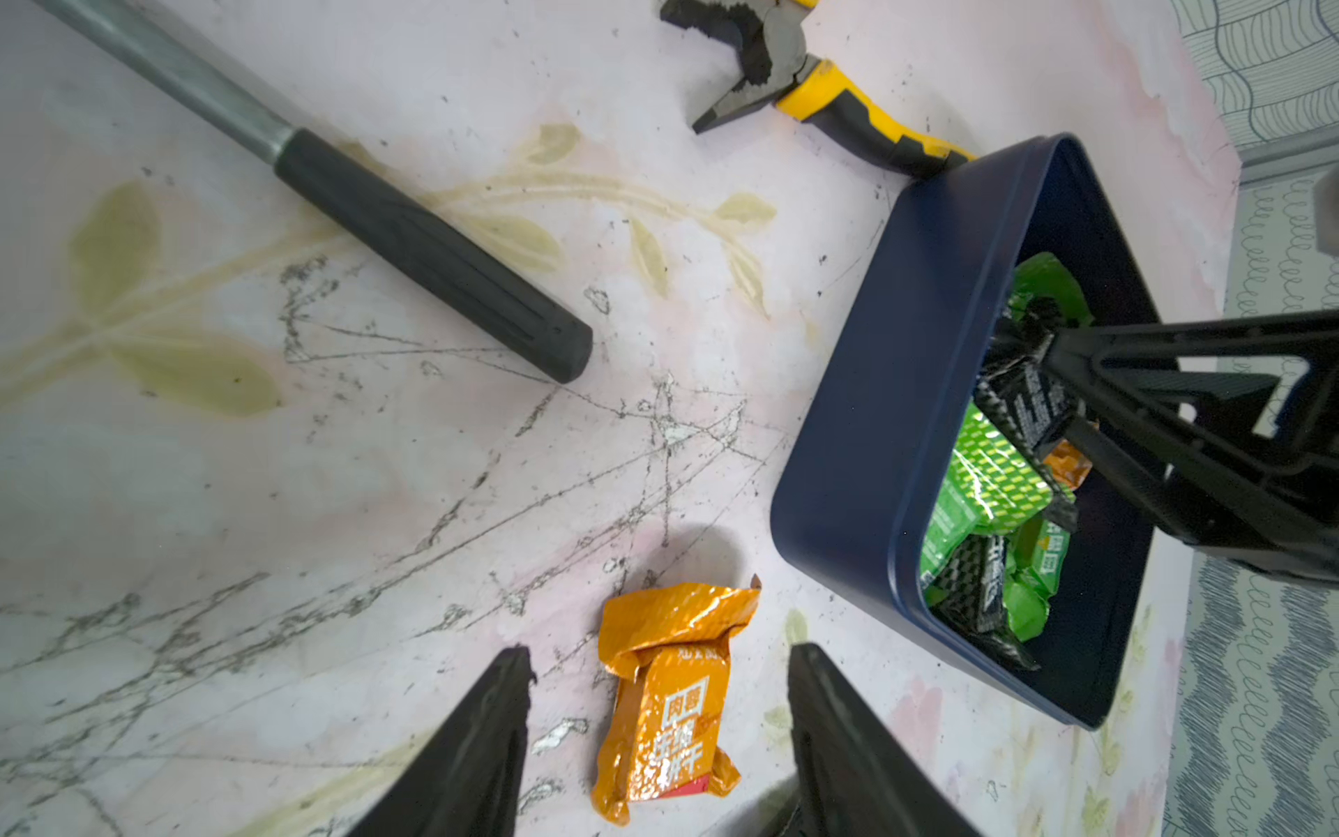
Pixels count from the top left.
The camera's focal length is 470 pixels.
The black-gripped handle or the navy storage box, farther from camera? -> navy storage box
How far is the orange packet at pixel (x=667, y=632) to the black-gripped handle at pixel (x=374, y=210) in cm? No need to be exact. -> 13
